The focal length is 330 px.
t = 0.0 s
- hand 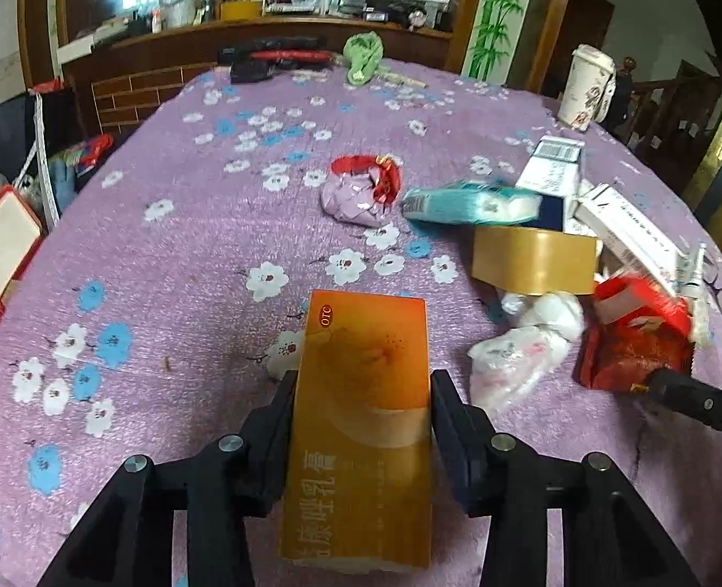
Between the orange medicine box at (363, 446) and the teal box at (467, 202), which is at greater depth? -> For the orange medicine box at (363, 446) versus the teal box at (467, 202), the deeper object is the teal box.
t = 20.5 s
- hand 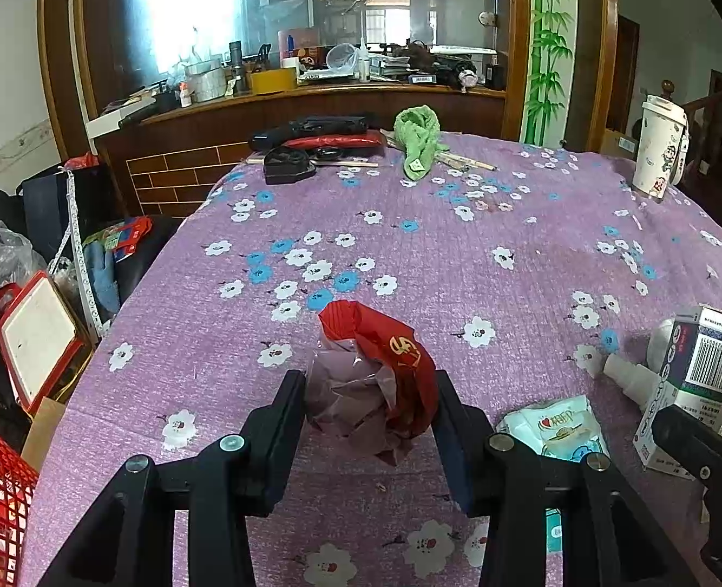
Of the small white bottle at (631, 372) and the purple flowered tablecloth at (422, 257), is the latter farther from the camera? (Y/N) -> Y.
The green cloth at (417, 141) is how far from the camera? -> The camera is separated from the green cloth at (417, 141) by 42.9 centimeters.
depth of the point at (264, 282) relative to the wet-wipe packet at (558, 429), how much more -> The point at (264, 282) is more remote from the camera than the wet-wipe packet at (558, 429) by 12.2 centimeters.
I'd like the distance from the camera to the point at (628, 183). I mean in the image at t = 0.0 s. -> The estimated depth of the point at (628, 183) from the camera is 37.4 centimeters.
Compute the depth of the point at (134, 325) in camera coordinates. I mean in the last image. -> The distance between the lens and the point at (134, 325) is 21.9 centimeters.
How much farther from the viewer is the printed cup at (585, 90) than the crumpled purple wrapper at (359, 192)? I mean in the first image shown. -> The camera's distance to the printed cup at (585, 90) is greater than its distance to the crumpled purple wrapper at (359, 192) by 24.5 centimeters.
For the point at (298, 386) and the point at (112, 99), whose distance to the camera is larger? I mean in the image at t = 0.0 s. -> Between the point at (298, 386) and the point at (112, 99), the more distant from the lens is the point at (112, 99).
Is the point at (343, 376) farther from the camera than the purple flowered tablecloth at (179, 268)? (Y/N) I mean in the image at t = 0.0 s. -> N.
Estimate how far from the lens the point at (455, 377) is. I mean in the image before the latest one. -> The point at (455, 377) sits 15.1 centimeters from the camera.
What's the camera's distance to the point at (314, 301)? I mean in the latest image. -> The distance between the lens and the point at (314, 301) is 23.6 centimeters.
